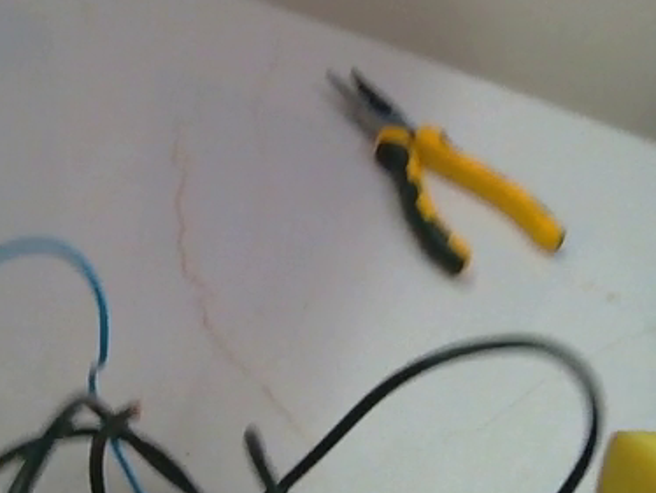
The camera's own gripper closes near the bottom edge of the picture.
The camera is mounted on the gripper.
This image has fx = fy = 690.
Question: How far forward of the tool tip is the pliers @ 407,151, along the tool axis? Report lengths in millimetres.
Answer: The forward distance from the fingertips along the tool axis to the pliers @ 407,151 is 257 mm.

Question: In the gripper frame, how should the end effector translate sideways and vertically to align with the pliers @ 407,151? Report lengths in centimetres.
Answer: In the gripper's frame, pointing the fingers straight at the pliers @ 407,151 calls for a shift of 6.0 cm right and 5.0 cm down.

